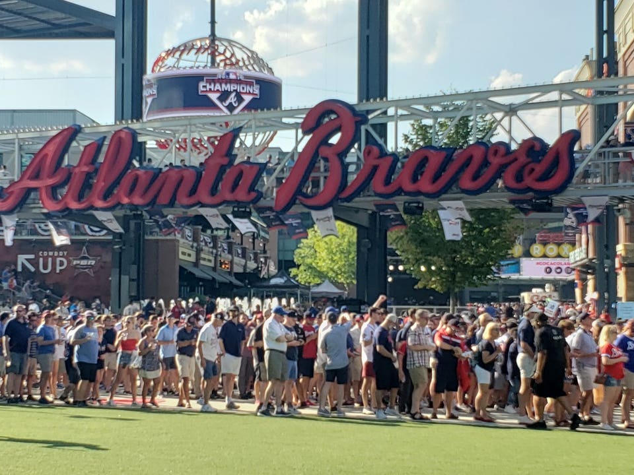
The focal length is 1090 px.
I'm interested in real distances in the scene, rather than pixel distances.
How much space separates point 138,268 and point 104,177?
515cm

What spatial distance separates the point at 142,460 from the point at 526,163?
20.7m

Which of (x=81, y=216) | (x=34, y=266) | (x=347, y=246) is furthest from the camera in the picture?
(x=347, y=246)

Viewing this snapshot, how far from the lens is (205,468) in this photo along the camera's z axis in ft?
38.1

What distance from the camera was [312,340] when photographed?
20.2m

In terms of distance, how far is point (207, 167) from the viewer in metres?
35.5

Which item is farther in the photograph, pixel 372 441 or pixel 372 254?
pixel 372 254

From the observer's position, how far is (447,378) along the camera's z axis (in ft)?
59.1

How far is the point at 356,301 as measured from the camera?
33151 mm

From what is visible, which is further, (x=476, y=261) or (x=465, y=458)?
(x=476, y=261)

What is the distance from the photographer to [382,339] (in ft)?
58.6

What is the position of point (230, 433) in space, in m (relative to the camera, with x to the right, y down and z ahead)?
(-1.21, 2.73, 15.27)

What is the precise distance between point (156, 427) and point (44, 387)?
5510 mm

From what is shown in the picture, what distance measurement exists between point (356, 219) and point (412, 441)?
22294 mm

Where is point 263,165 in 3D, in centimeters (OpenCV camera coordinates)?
(-172, -230, 3507)

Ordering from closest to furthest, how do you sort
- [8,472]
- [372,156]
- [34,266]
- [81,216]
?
[8,472] < [372,156] < [81,216] < [34,266]

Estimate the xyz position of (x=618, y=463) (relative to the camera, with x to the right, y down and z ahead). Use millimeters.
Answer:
(3457, 2593, 12530)

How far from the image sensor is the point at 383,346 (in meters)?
17.9

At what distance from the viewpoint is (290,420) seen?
1739 cm

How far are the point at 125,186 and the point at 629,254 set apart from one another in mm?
24076

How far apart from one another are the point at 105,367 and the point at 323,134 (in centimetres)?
1396

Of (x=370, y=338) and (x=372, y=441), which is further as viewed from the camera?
(x=370, y=338)

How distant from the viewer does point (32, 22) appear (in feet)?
181
